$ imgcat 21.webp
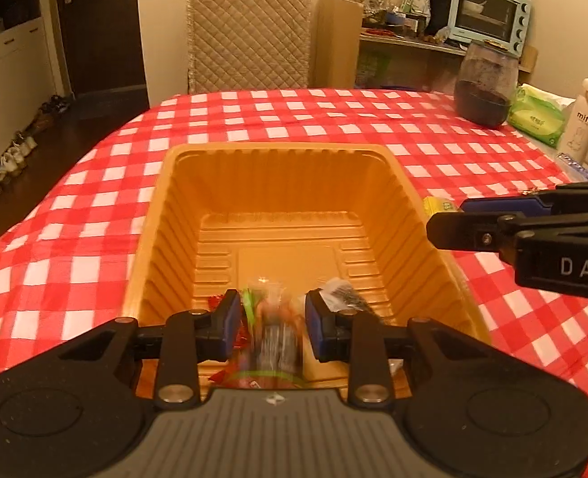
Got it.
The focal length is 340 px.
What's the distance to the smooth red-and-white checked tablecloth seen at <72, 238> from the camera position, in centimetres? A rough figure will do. 28 cm
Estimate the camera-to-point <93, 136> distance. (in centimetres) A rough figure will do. 192 cm
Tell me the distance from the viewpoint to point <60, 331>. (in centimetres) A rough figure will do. 21 cm
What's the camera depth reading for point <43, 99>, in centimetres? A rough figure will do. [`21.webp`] 202 cm
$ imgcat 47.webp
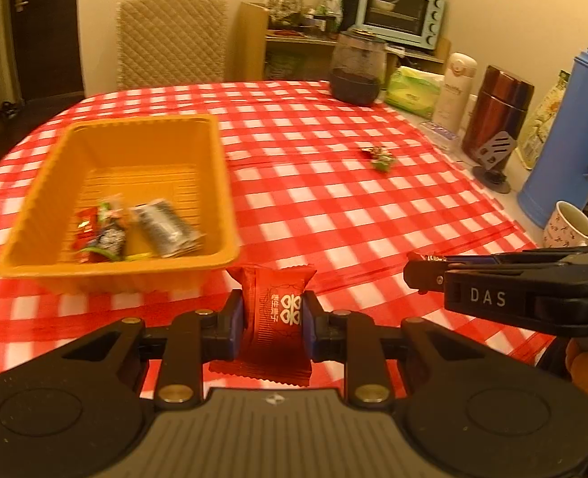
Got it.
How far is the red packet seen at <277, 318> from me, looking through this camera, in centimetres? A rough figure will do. 14 cm
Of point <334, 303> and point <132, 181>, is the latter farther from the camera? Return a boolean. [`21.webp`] True
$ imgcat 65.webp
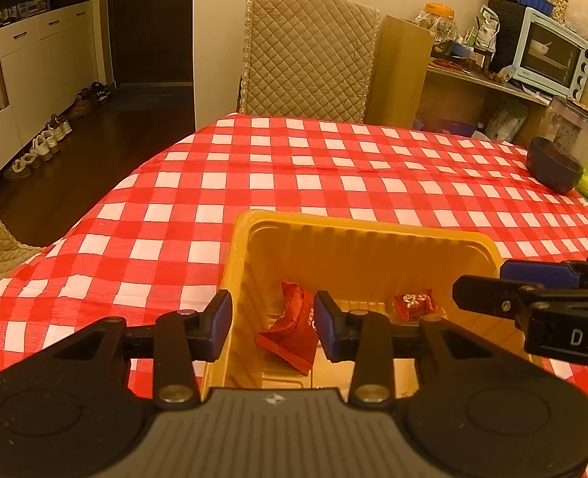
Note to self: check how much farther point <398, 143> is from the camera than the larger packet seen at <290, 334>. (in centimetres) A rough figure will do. 29 cm
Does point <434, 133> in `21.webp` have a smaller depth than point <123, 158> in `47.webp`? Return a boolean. False
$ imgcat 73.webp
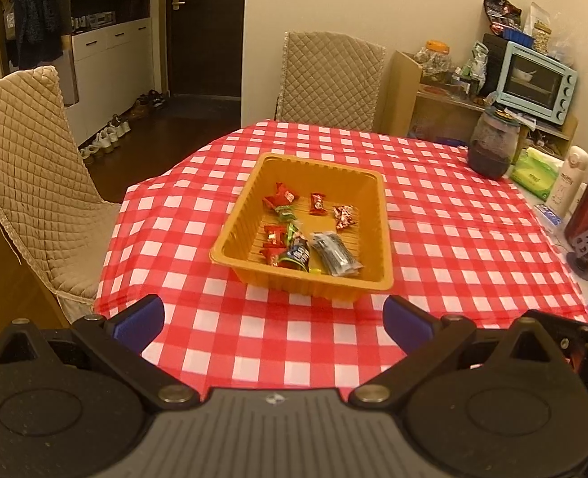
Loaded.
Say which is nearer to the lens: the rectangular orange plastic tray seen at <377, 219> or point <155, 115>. The rectangular orange plastic tray seen at <377, 219>
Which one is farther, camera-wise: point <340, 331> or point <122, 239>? Point <122, 239>
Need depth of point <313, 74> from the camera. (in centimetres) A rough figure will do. 127 cm
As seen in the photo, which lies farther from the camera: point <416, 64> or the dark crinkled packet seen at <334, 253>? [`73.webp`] Point <416, 64>
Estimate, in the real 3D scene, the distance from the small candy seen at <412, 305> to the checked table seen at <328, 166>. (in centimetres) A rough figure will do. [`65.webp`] 23 cm
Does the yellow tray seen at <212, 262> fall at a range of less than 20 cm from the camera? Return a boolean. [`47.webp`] False
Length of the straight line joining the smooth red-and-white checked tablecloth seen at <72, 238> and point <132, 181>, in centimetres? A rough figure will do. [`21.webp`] 11 cm
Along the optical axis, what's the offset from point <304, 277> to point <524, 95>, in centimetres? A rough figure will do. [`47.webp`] 33 cm
